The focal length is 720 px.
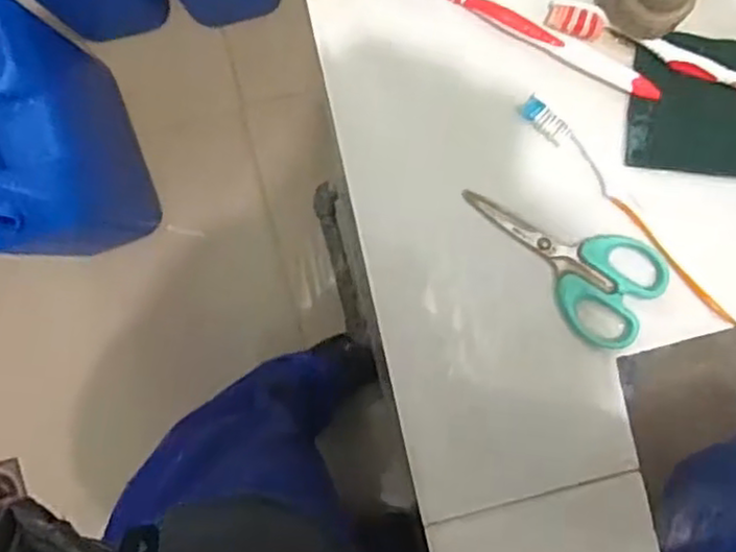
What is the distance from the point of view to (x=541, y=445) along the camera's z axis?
419 mm

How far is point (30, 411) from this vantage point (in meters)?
1.29

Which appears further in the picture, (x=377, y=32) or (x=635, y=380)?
(x=635, y=380)

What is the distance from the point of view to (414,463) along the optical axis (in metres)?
0.41

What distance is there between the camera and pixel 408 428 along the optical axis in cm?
41.4

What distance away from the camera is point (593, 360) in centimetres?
41.2

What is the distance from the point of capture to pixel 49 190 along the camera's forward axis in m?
0.93

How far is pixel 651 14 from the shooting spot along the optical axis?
1.215ft

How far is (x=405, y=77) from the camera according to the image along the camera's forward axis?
1.344ft

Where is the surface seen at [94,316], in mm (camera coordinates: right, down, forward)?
(-475, 70, 1292)

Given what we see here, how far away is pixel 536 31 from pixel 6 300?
3.781 feet

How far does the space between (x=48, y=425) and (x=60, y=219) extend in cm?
48.7

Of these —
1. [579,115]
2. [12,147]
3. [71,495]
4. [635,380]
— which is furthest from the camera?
[71,495]

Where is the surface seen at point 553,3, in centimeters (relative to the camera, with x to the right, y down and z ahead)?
(10.5, -15.4, 39.9)

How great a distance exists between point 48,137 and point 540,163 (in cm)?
74.5

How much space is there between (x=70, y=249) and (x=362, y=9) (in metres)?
0.76

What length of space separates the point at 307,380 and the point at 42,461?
1.750ft

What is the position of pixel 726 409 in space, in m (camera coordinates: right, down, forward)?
(0.411, 0.154, 0.816)

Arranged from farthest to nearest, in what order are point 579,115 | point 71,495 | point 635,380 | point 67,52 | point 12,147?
point 71,495 > point 67,52 > point 12,147 > point 635,380 > point 579,115

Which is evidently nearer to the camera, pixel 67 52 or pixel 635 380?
pixel 635 380

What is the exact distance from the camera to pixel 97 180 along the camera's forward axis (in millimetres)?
1045

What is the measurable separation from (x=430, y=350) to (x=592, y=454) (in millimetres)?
112

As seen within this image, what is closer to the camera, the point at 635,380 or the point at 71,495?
the point at 635,380
